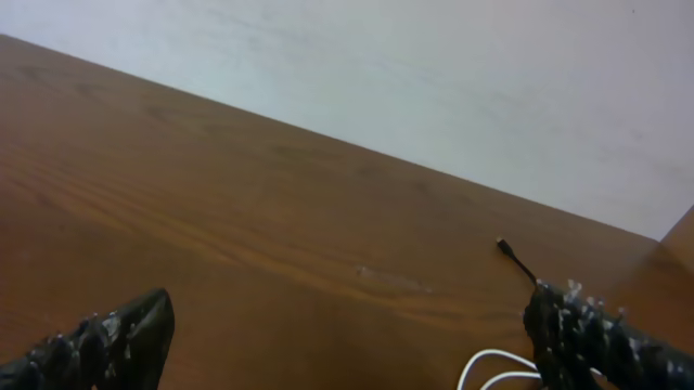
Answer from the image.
Prompt: Forward gap along the gripper's axis between gripper tips and the black plug at (505, 247), in mm? Just the number.
Response: 323

Prompt: In which direction and by how much should the end effector translate sideways to align with the black plug at (505, 247), in mm?
Response: 213 right

